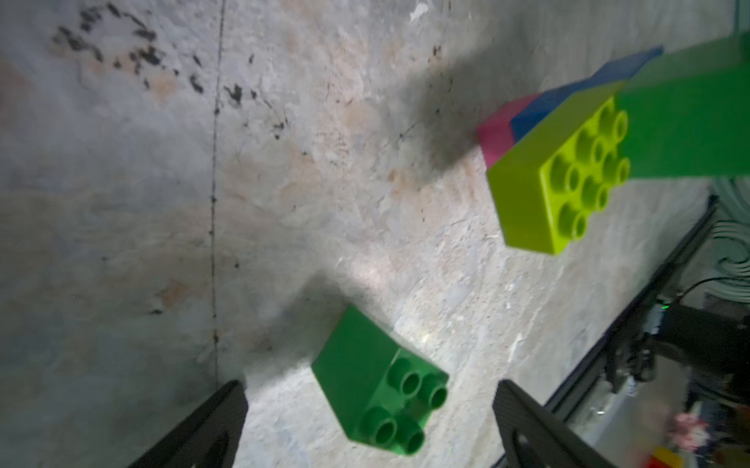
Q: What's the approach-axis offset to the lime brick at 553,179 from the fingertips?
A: 1.6 cm
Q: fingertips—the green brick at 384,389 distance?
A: 1.2 cm
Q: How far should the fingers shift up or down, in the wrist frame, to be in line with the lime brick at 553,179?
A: up by 6.7 cm
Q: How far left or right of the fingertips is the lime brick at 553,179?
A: right by 5.5 cm
